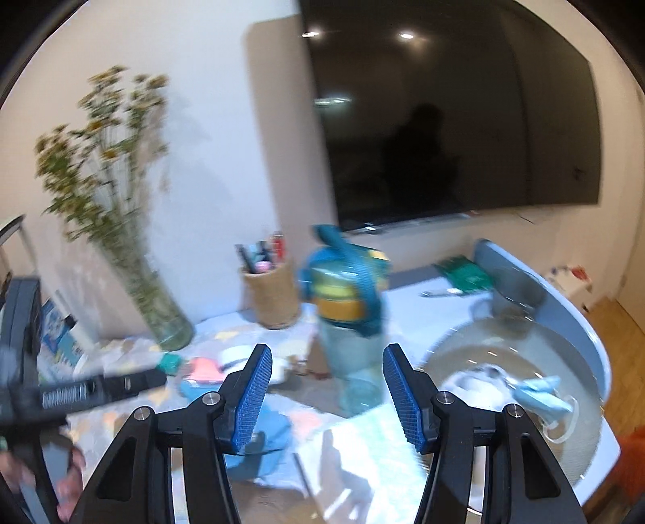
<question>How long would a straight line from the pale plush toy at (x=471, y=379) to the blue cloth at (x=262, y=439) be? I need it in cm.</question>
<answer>24.9cm</answer>
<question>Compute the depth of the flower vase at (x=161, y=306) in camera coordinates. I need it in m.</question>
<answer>0.410m</answer>
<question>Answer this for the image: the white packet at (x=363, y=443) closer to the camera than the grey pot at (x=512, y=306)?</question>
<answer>Yes</answer>
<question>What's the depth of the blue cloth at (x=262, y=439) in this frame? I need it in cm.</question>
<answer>23.1cm</answer>
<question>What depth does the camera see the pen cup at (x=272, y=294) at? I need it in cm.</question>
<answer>40.0cm</answer>
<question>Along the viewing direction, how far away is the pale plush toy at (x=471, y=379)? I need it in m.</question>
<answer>0.240m</answer>
